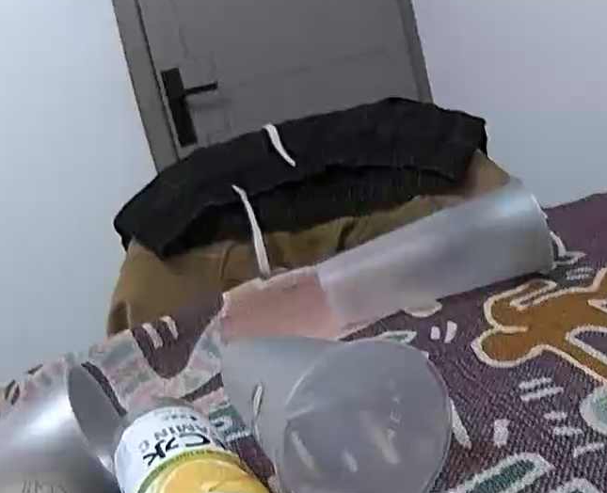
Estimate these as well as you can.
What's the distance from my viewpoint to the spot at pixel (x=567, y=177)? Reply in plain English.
The depth of the spot at pixel (x=567, y=177) is 1.29 m.

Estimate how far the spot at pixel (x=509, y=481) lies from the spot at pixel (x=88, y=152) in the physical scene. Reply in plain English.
The spot at pixel (x=88, y=152) and the spot at pixel (x=509, y=481) sit about 1.61 m from each other.

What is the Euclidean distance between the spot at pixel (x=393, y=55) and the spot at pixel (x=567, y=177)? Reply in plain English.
The 3D distance between the spot at pixel (x=393, y=55) and the spot at pixel (x=567, y=177) comes to 0.76 m.

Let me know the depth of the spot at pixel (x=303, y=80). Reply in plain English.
Along the camera's viewing axis, the spot at pixel (x=303, y=80) is 1.74 m out.

